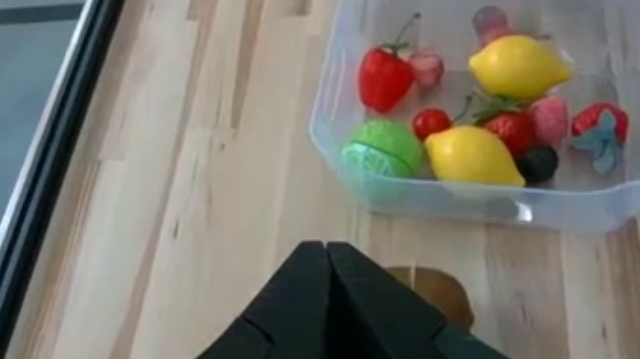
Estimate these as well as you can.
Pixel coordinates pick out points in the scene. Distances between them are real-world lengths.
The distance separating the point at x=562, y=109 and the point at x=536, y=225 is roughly 7.8 centimetres.
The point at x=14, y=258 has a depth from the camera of 42.9 centimetres.
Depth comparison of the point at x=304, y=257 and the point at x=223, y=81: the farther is the point at x=223, y=81.
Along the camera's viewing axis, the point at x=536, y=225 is 38.5 centimetres out.
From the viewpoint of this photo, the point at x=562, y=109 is 39.8 centimetres away.
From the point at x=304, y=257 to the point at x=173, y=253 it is 33.8 centimetres.
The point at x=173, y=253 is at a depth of 41.8 centimetres.
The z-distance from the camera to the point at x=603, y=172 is 38.9 centimetres.
